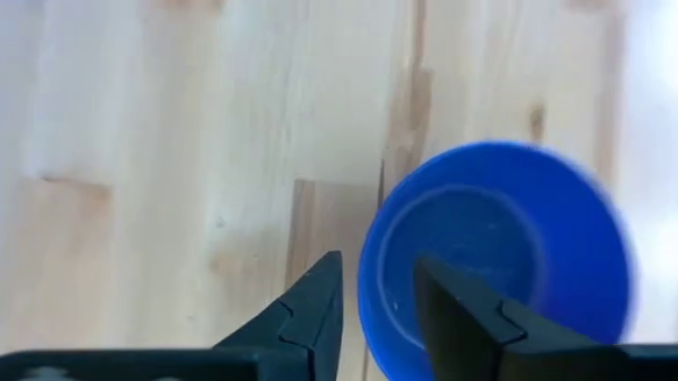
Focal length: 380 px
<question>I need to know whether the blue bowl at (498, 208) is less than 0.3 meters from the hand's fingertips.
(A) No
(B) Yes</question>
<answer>(B) Yes</answer>
